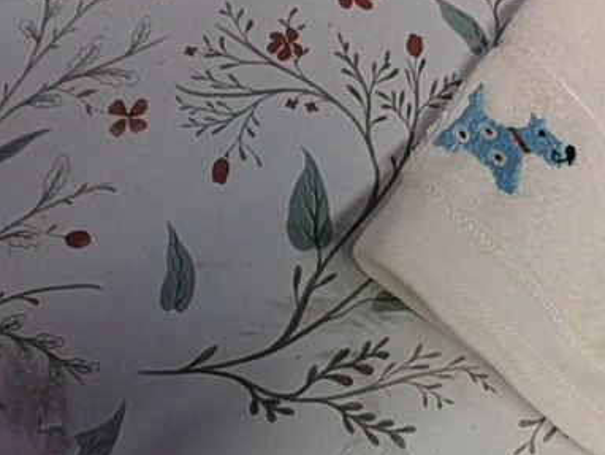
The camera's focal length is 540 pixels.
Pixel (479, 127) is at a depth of 17.3 centimeters.
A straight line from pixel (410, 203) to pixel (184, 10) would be 10.3 centimeters long.
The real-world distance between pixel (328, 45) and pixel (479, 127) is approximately 5.9 centimeters.
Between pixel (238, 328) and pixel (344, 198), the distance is 5.2 centimeters.
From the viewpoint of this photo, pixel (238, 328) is 15.9 centimeters away.
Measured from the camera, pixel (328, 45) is 18.1 centimeters away.
